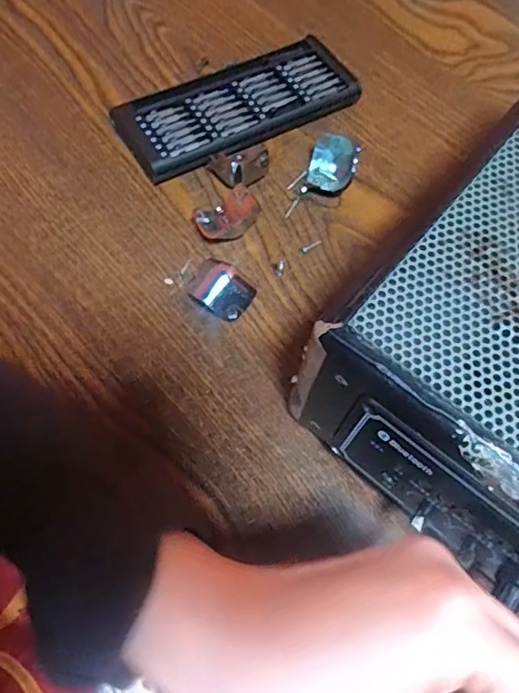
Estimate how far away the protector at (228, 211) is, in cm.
31.4
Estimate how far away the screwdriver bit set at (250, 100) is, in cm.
35.0
